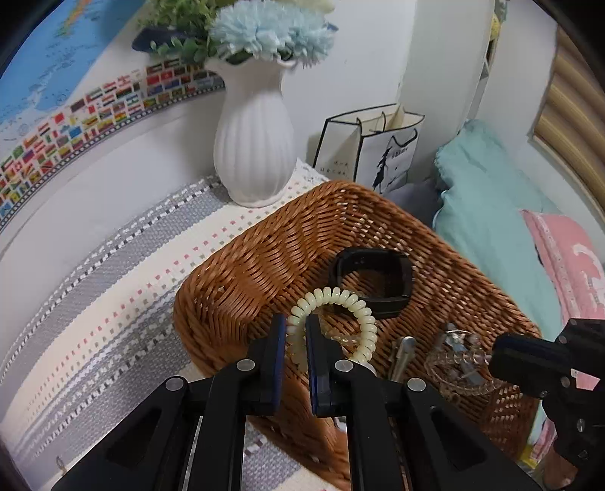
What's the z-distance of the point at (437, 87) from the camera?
About 0.43m
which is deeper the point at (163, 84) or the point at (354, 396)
The point at (163, 84)
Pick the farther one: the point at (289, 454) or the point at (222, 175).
The point at (222, 175)
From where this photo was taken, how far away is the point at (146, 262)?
About 0.21m
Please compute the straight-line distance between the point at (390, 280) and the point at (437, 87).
About 0.64m
